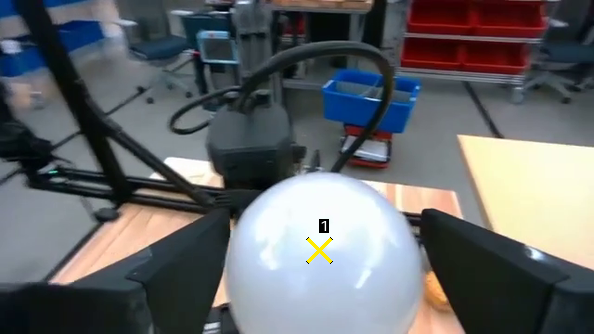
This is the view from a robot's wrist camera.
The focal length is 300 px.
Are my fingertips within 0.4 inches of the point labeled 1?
No

